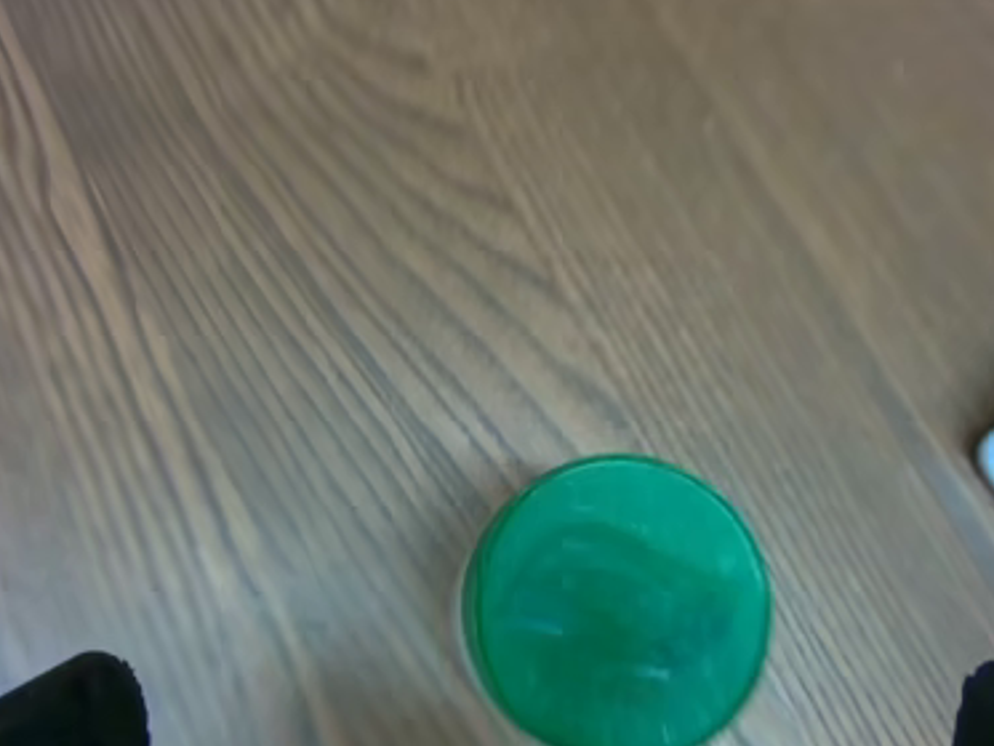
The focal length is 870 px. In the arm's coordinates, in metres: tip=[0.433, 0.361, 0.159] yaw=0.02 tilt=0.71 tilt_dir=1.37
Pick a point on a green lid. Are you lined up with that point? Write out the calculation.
Green lid: pixel (611, 587)
Spot straight below the gripper: (480, 665)
Offset right in the image ≈ 0.027 m
Offset up in the image ≈ 0.016 m
Image right, in the arm's axes = (cos(yaw), sin(yaw)) = (cos(0.02), sin(0.02)) = (1.000, 0.020)
Image up, in the arm's axes = (-sin(yaw), cos(yaw)) = (-0.020, 1.000)
Move = offset right × image right + offset up × image up = 0.027 × (1.000, 0.020) + 0.016 × (-0.020, 1.000) = (0.027, 0.017) m
Target = tip + move = (0.433, 0.361) + (0.027, 0.017) = (0.460, 0.378) m
Length of the move = √(0.027² + 0.017²) = 0.032 m
Lined up (within 0.02 m)? 0.032 ≥ 0.02, so no
